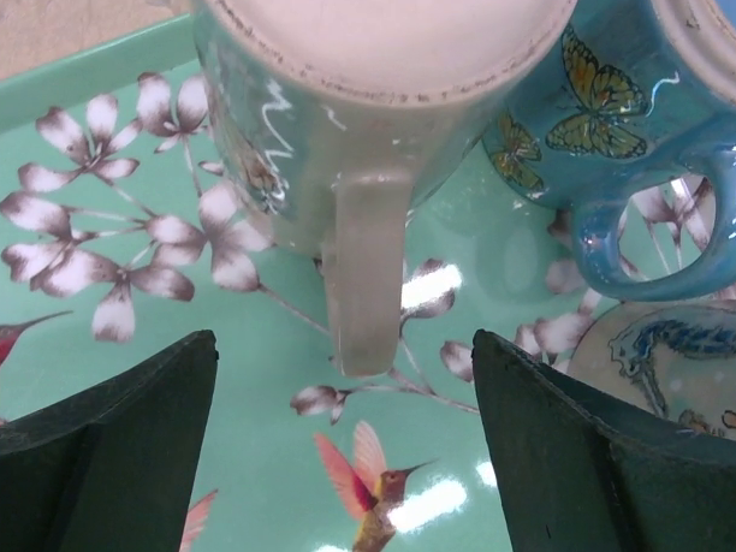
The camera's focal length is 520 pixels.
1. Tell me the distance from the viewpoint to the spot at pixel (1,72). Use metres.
0.211 metres
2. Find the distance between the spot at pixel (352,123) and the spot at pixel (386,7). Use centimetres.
2.0 centimetres
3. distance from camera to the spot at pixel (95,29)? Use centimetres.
21.8 centimetres
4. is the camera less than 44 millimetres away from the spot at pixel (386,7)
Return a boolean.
False
